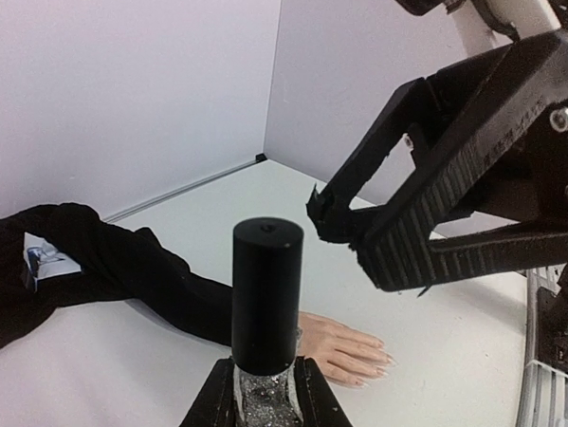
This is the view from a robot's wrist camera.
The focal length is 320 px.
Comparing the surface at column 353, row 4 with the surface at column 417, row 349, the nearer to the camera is the surface at column 417, row 349.
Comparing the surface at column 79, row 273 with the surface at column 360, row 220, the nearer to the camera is the surface at column 360, row 220.
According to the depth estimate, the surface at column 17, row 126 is 362mm from the camera.
